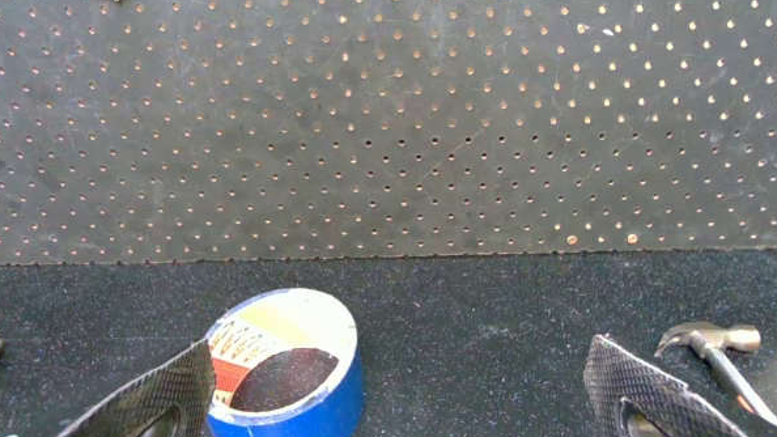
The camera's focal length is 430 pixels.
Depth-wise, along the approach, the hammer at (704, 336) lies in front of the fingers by 4.9 inches.
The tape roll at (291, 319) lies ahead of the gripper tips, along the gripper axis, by 5.4 inches.
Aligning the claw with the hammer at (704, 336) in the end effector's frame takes 7.3 inches to the right and 4.7 inches down.
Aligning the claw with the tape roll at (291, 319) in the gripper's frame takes 2.9 inches to the left and 4.7 inches down.
